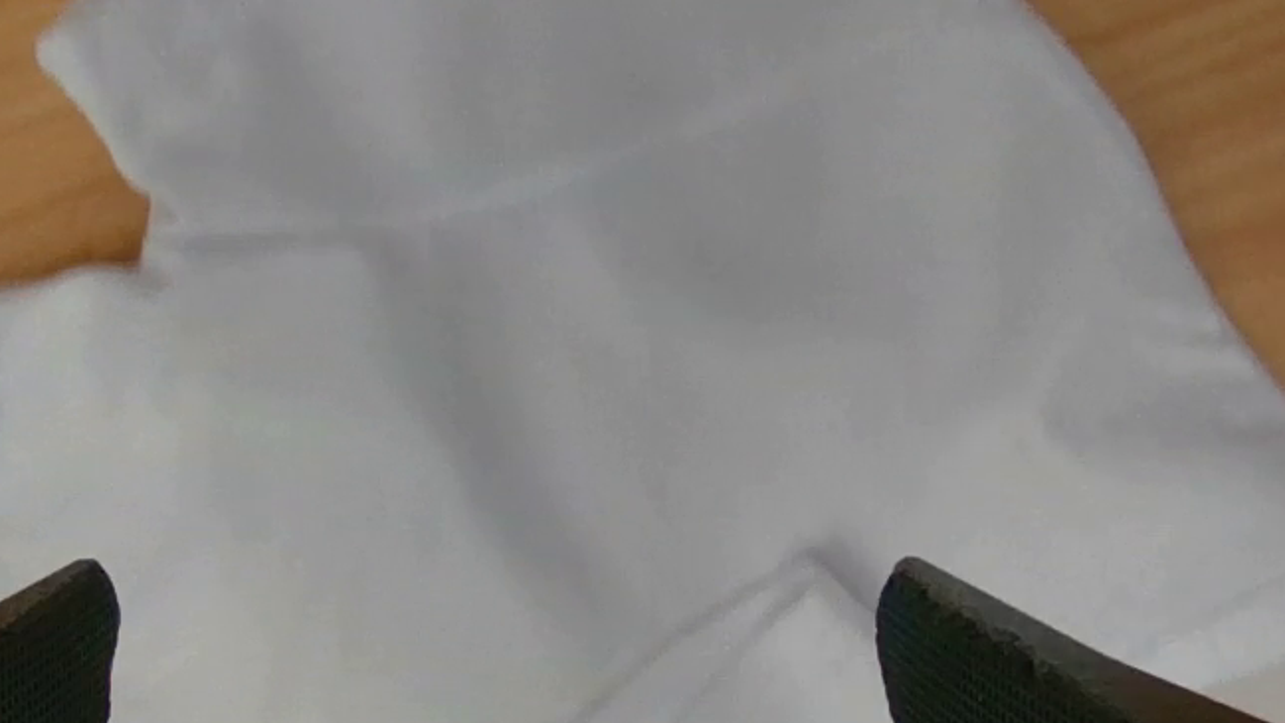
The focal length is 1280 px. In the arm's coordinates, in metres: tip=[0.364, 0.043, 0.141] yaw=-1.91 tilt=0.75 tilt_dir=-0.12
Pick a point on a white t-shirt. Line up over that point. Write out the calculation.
White t-shirt: pixel (660, 304)
Spot straight below the gripper: (628, 421)
Gap right in the image ≈ 0.006 m
Gap up in the image ≈ 0.024 m
Image right, in the arm's axes = (cos(yaw), sin(yaw)) = (cos(-1.91), sin(-1.91)) = (-0.333, -0.943)
Image up, in the arm's axes = (-sin(yaw), cos(yaw)) = (0.943, -0.333)
Move = gap right × image right + gap up × image up = 0.006 × (-0.333, -0.943) + 0.024 × (0.943, -0.333) = (0.021, -0.014) m
New position = tip + move = (0.364, 0.043) + (0.021, -0.014) = (0.385, 0.029) m
Length of the move = √(0.021² + (-0.014)²) = 0.025 m
Lined up before moving (within 0.02 m)? 0.025 ≥ 0.02, so no
